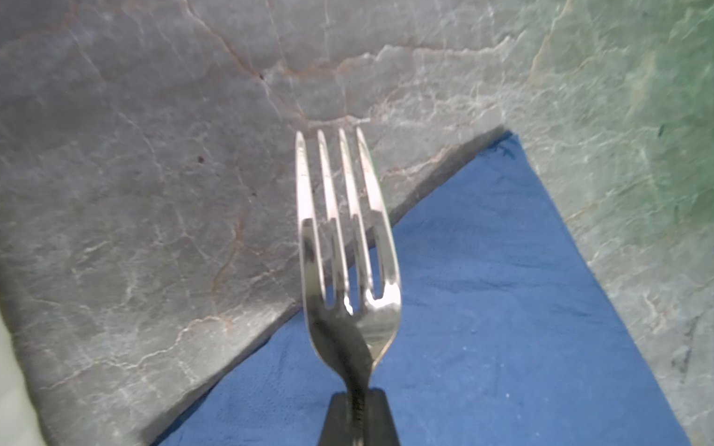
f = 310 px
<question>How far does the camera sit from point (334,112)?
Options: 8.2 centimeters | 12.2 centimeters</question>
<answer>12.2 centimeters</answer>
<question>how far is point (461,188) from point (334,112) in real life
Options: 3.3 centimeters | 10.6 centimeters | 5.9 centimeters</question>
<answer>5.9 centimeters</answer>
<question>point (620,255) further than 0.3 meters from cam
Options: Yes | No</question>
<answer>No</answer>
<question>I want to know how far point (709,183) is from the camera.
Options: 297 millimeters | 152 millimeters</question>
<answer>152 millimeters</answer>
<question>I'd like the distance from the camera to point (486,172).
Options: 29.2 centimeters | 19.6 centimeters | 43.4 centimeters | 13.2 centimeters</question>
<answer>13.2 centimeters</answer>
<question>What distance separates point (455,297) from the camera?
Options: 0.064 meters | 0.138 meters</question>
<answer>0.138 meters</answer>
